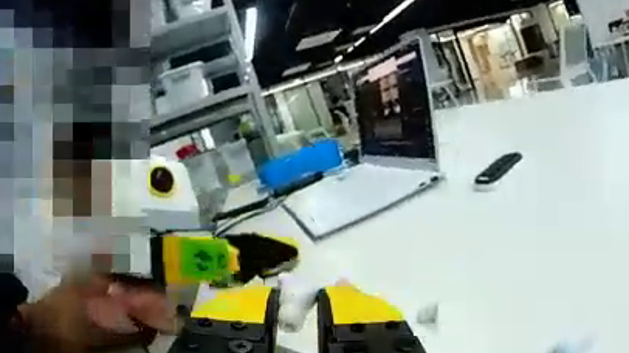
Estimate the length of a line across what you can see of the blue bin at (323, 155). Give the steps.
Actual size ≈ 28.5 cm
Edge pixels: (259, 179), (339, 150)
Size in pixels = √((339 − 259)² + (179 − 150)²) = 85 px
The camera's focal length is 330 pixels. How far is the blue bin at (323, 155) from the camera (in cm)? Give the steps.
Depth = focal length × actual size ÷ size in pixels = 330 × 28.5 ÷ 85 = 110.6 cm
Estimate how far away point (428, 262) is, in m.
0.306
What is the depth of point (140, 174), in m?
0.235
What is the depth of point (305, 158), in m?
1.069
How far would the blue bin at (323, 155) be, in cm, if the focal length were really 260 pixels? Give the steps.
Depth = focal length × actual size ÷ size in pixels = 260 × 28.5 ÷ 85 = 87.2 cm
